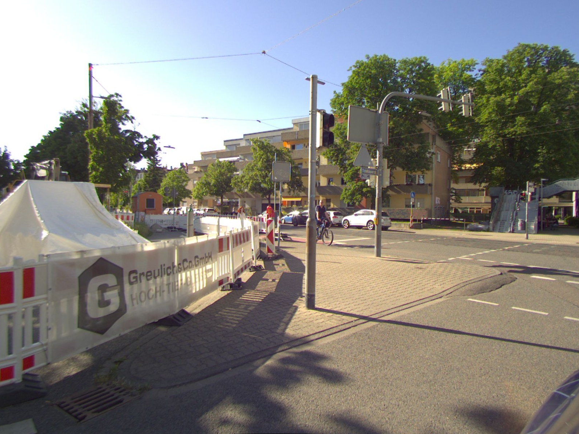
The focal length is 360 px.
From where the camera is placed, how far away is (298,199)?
183 ft

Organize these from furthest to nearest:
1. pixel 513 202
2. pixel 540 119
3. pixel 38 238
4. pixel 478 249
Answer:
pixel 540 119 → pixel 513 202 → pixel 478 249 → pixel 38 238

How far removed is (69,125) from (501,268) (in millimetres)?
39276

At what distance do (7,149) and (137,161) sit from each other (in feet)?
60.2

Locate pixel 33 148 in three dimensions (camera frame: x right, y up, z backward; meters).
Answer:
(-30.18, 7.84, -41.26)

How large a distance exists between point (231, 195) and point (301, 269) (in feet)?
213

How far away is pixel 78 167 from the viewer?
1068 inches

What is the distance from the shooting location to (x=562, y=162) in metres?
49.1

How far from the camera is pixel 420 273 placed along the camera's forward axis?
836 centimetres

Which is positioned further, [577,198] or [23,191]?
[577,198]

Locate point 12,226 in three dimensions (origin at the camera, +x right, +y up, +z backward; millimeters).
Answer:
(-8103, -276, -10222)

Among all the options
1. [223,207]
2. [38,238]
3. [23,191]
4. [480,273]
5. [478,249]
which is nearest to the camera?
[480,273]

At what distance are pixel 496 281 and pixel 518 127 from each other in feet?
134

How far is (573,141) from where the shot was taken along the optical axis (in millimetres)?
39907

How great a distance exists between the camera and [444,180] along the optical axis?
45129 mm

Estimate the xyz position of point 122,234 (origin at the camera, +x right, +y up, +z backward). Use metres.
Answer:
(-5.41, -0.56, -11.43)

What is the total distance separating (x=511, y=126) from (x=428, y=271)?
41950 millimetres

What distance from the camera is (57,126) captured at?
36223 millimetres

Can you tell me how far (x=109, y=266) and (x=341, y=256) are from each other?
795 centimetres

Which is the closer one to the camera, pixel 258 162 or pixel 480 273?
pixel 480 273

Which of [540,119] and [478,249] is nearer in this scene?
[478,249]

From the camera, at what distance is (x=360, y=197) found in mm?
37583

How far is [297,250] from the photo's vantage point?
1238 cm
